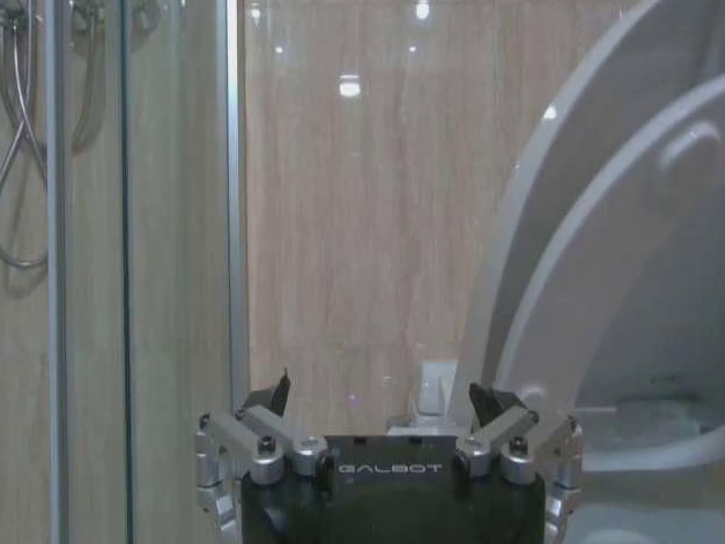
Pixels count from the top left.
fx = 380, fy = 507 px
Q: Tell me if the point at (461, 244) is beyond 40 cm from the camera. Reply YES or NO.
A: YES
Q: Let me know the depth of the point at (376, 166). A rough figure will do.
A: The camera is 86 cm from the point at (376, 166).
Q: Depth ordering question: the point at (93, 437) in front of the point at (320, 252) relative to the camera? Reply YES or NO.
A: YES
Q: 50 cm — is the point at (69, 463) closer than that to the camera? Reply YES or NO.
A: YES
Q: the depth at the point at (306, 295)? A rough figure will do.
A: Roughly 84 cm from the viewpoint.
